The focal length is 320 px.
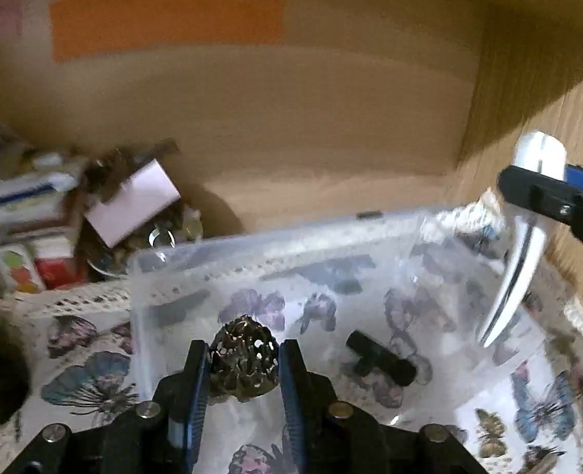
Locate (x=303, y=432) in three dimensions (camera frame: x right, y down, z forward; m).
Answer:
(0.004, 0.048, 0.068)

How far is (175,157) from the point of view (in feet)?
0.942

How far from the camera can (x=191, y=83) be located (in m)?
0.254

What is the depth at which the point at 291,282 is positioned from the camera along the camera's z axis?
286 millimetres

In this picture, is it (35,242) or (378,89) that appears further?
(378,89)

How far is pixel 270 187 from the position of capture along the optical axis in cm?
35.5

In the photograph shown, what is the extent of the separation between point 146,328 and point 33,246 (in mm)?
108

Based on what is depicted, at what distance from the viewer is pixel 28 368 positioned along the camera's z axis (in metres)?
0.166

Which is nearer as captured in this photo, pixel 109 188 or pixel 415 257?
pixel 109 188

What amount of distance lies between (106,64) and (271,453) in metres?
0.320

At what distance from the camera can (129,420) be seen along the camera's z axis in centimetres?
6.3

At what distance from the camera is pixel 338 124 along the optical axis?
13.54 inches

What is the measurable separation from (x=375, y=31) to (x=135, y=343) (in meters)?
0.365

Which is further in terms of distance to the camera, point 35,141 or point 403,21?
point 403,21

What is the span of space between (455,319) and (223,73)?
317mm

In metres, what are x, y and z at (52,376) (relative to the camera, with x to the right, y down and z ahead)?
(-0.168, 0.096, 0.162)

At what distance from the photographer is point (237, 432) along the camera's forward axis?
16.9cm

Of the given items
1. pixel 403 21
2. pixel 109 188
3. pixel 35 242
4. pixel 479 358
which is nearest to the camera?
pixel 35 242

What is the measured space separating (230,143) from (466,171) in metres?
0.366

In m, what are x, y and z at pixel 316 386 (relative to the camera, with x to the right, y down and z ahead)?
(0.009, 0.045, 0.088)

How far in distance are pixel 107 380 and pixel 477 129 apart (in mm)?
541

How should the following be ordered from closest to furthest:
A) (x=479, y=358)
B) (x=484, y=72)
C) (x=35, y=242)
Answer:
(x=35, y=242), (x=479, y=358), (x=484, y=72)

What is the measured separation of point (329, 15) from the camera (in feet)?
0.862
